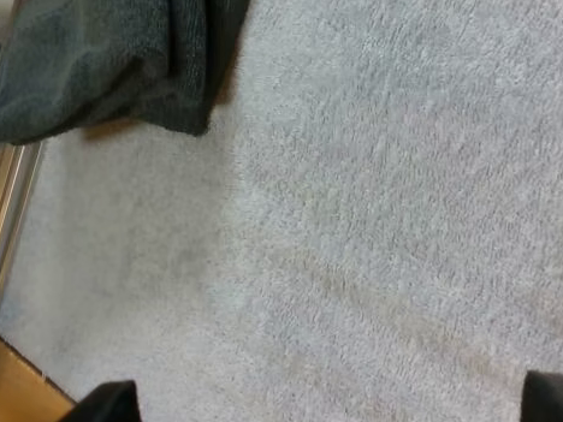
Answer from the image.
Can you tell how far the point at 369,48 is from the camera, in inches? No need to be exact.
14 in from the camera.
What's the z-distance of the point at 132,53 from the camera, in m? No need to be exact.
The depth is 0.40 m.
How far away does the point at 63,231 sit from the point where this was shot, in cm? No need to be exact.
It's roughly 53 cm from the lens.
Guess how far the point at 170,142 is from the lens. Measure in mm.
Maybe 457 mm.
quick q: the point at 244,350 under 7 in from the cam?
no
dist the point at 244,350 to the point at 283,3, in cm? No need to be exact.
Estimated: 19 cm.
